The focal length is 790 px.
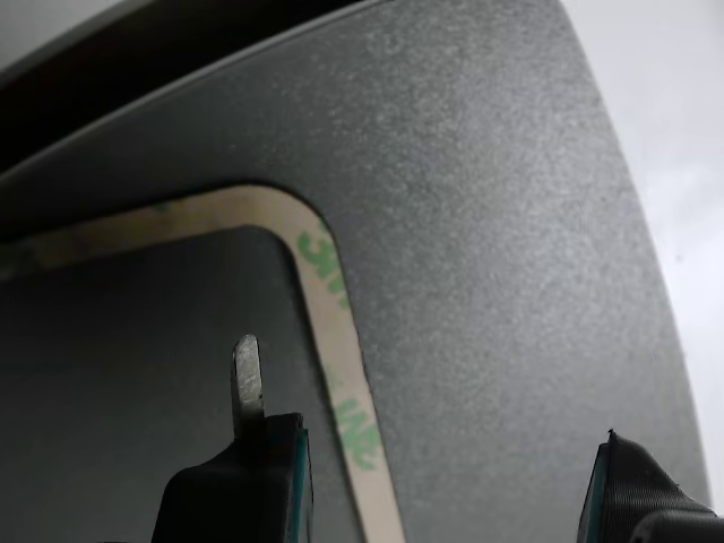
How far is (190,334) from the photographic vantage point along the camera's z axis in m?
0.207

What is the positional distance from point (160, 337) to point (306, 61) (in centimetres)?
8.4

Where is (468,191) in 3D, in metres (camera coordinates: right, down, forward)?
(0.024, -0.025, 0.199)

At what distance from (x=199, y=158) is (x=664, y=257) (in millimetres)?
129

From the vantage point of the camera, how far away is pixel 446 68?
0.624ft

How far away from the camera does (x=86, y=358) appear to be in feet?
0.684

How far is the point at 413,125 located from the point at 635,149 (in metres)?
0.061

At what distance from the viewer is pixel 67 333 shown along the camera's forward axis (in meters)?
0.206

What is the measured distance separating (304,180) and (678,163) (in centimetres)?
10.2

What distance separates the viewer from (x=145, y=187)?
196mm

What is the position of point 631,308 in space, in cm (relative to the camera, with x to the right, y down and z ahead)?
(7.2, 0.5, 20.9)

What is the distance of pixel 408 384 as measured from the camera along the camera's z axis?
212 millimetres

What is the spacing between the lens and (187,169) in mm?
195

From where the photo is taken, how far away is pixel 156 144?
0.194 metres

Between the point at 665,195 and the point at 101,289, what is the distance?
0.158 meters

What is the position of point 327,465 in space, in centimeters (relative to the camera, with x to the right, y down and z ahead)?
(-1.4, 5.0, 21.8)

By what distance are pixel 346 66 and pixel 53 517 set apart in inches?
6.62

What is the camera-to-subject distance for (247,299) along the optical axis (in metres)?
0.204
